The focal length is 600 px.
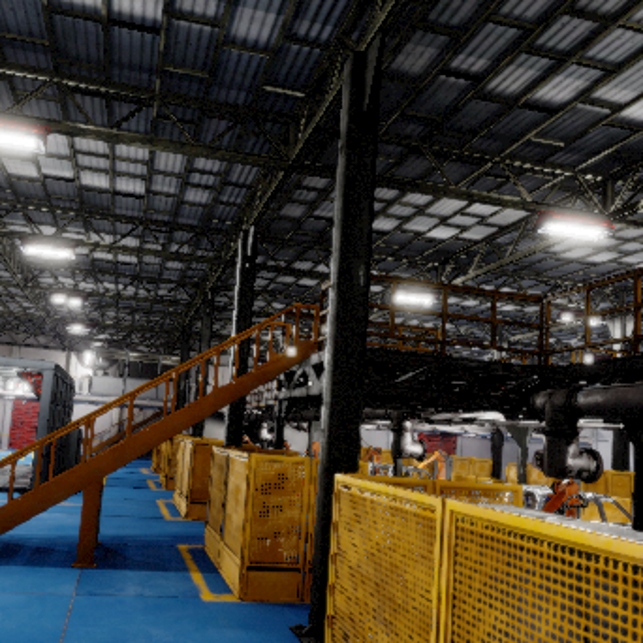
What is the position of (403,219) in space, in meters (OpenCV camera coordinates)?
(2.24, -2.90, 18.28)

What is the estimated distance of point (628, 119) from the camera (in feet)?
42.4

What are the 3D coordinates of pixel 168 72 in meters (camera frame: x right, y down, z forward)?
(-2.95, -4.64, 11.45)

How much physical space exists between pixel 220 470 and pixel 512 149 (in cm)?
931

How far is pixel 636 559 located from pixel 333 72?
10516 mm

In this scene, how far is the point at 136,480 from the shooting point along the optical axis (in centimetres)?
2681

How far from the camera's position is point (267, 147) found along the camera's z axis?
14.3 metres

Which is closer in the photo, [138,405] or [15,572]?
[15,572]

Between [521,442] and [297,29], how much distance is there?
42.7 ft

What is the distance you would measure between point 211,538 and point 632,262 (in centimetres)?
1703

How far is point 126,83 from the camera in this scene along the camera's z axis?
11.8 m

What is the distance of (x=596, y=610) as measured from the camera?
2.77 metres

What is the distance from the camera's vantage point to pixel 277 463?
944 centimetres

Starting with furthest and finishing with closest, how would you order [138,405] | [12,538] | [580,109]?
[138,405], [580,109], [12,538]

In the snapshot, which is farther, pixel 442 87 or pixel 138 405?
pixel 138 405

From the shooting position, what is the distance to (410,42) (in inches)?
419

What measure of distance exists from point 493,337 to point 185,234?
1235 centimetres

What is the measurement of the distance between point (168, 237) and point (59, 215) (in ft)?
12.0

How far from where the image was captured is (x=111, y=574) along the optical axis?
9.58 m

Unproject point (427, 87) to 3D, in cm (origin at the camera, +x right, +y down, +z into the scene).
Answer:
(186, -427, 1190)

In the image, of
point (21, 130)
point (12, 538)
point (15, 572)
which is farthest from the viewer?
point (12, 538)

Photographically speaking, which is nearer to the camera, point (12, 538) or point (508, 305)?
point (12, 538)

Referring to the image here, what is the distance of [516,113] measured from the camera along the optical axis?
41.9 ft
